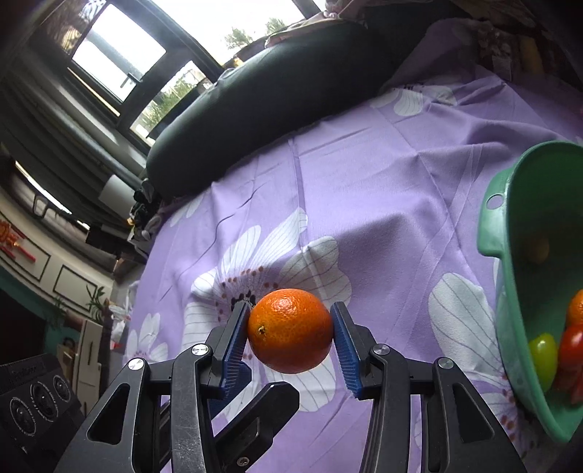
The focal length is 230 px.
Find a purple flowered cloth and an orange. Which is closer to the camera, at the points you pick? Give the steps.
Purple flowered cloth: pixel (361, 211), depth ≈ 21.3 cm
Orange: pixel (290, 329), depth ≈ 9.4 cm
Comparison: 9.4 < 21.3
Answer: orange
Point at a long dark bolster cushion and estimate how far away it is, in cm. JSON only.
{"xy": [316, 74], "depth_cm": 36.7}
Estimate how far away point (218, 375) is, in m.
0.068
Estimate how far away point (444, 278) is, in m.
0.127
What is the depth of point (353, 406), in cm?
13.8
